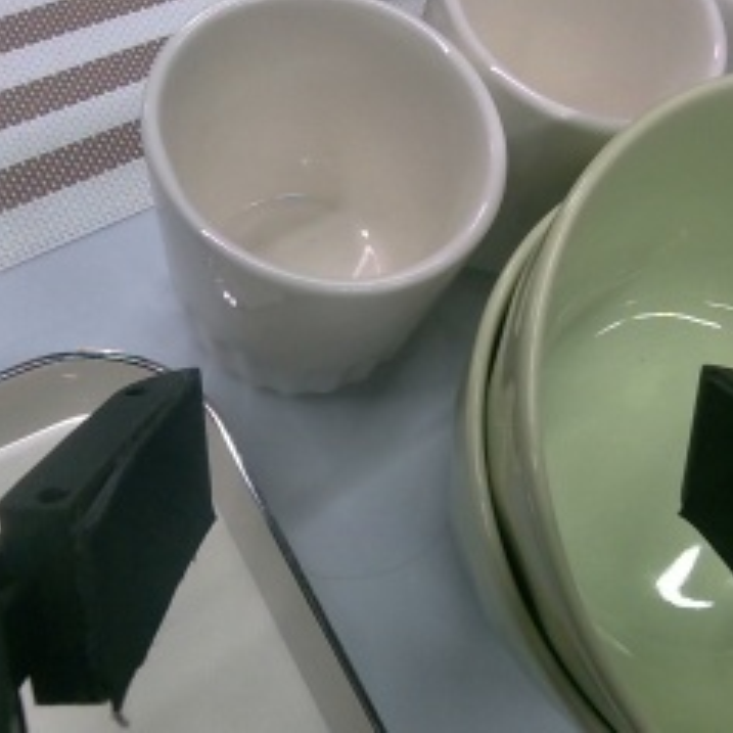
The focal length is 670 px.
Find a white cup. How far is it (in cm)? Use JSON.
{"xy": [326, 142], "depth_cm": 15.6}
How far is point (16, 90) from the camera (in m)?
0.177
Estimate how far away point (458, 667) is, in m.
0.154
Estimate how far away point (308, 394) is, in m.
0.167
